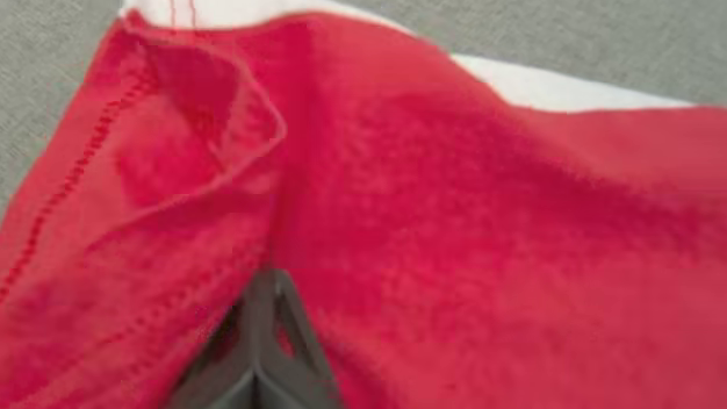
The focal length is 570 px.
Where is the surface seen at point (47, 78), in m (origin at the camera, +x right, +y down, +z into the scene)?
(-0.091, -0.038, 0.154)

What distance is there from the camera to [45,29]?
0.537 ft

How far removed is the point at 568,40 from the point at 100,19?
5.58 inches

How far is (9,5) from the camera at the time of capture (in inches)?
6.57

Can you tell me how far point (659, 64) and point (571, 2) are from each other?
0.105 ft

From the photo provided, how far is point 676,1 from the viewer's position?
0.695 feet

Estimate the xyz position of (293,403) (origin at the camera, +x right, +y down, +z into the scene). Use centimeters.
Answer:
(-0.9, 2.5, 7.2)

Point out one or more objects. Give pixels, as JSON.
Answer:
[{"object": "garment", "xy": [534, 286]}]

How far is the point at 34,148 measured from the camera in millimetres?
143

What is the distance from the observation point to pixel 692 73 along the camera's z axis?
19.2 cm

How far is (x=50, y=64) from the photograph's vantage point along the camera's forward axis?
157mm

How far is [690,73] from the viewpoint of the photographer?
192 mm

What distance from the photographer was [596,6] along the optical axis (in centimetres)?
20.2
